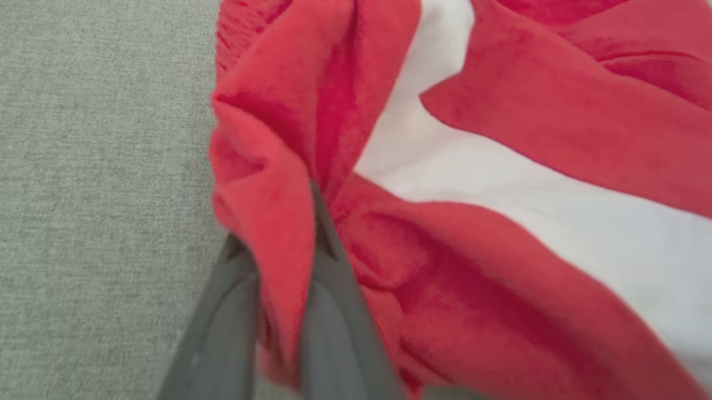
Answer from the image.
Is the surface at (63, 399) out past 22cm from the camera? (yes/no)
No.
How far does the surface at (104, 124) lie from the point of view of this shot, in cm?
14.5
what's the real distance the surface at (47, 210) to the surface at (63, 399)
(Unit: cm)
5.3
Compared with the surface at (164, 52), is the surface at (136, 229) closer to the camera? (yes/no)
Yes.
What's the z-distance of the surface at (47, 210) from the camera, in cm?
12.1
The surface at (105, 175) is how far from the surface at (136, 229), in cm?
2.3
I need the depth offset of the surface at (105, 175) relative to the surface at (13, 327), please. (Unit: cm)
3.1
Q: distance between the surface at (104, 124) and the surface at (164, 52), in cm?
4.7
